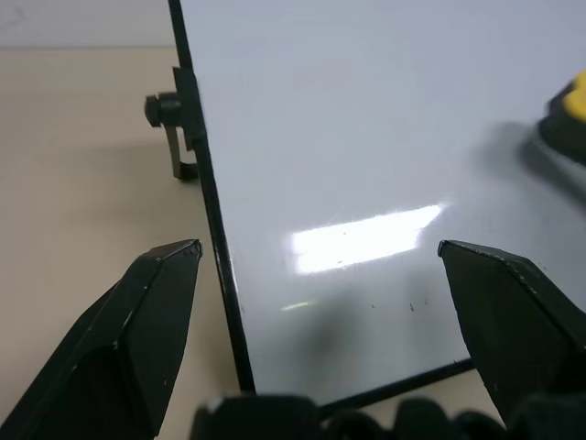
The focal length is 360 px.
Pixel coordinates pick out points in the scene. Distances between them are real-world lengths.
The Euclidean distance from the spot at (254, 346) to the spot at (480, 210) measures 0.106m.
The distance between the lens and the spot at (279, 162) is 0.141m.
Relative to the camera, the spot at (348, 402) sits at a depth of 0.117m.
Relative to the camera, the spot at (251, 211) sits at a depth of 0.132m.
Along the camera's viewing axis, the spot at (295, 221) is 0.134m out.
